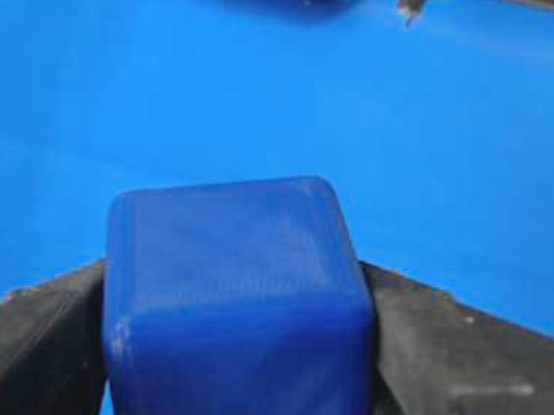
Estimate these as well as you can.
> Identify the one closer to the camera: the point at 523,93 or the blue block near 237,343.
the blue block near 237,343
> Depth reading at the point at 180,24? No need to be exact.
about 63 cm
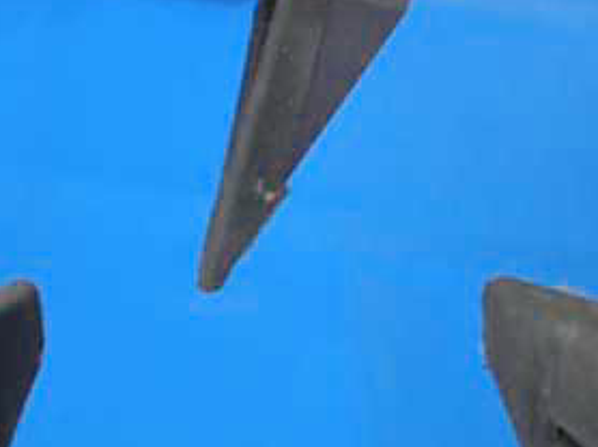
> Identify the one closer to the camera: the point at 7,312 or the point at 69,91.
the point at 7,312
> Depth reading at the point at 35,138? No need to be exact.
about 61 cm
